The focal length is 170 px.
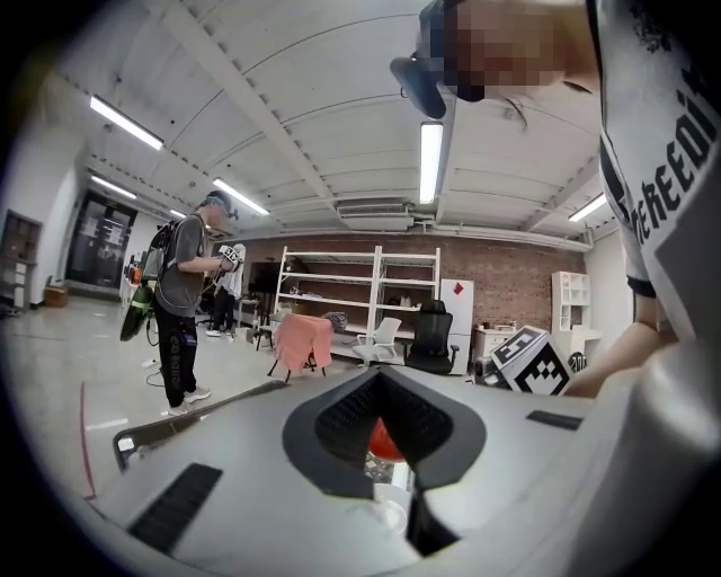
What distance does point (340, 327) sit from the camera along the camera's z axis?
5.543 feet

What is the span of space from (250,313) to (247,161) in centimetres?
324.2

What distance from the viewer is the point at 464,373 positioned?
7.228 feet

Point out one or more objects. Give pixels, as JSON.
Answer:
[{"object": "apple", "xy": [383, 441]}]

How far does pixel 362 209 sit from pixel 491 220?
251.8cm

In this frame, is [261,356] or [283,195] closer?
[261,356]

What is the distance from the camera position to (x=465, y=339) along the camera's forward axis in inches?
89.67

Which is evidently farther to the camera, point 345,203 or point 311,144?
point 345,203

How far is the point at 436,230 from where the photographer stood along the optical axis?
299.8 cm

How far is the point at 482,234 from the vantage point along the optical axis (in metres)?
2.745

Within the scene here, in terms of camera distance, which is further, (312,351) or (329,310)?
(329,310)

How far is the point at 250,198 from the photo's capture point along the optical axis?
2.300 meters

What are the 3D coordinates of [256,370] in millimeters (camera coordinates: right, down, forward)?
(-1409, 1065, 1728)

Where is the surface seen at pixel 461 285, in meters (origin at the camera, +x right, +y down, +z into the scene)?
(1.387, 0.023, 2.406)

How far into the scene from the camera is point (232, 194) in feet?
6.700

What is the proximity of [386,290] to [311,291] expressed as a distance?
5.225 ft

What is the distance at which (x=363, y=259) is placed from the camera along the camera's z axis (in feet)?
10.064

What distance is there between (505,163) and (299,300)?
4036 millimetres
